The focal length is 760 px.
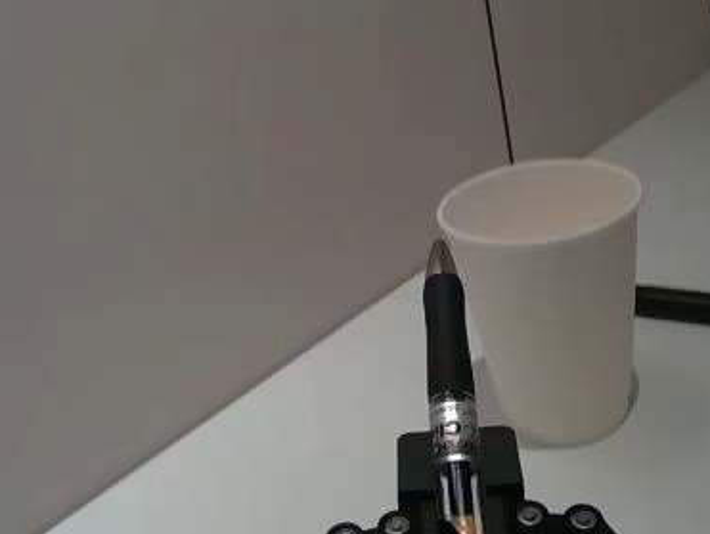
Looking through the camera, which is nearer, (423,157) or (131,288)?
(131,288)

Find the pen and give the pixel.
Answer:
(446, 347)

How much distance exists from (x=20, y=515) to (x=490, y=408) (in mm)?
222

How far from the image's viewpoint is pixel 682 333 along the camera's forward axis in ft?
1.298

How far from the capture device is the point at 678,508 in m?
0.298

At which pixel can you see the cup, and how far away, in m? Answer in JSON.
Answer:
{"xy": [546, 299], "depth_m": 0.295}

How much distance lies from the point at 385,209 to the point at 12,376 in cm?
23.9

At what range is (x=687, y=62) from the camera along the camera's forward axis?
2.532 ft

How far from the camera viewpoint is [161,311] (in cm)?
39.8

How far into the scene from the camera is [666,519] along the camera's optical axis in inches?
11.54

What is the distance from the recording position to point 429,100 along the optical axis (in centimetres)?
50.6

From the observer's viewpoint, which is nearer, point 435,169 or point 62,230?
point 62,230

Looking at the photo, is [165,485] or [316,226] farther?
[316,226]

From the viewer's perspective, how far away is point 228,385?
0.433 meters

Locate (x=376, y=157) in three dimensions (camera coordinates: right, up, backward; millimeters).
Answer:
(14, 70, -482)

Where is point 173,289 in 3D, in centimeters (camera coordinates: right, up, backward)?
(-9.2, -1.1, -39.9)

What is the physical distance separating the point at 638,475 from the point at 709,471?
29 millimetres

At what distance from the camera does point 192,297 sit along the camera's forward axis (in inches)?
16.09

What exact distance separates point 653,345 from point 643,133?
347 millimetres
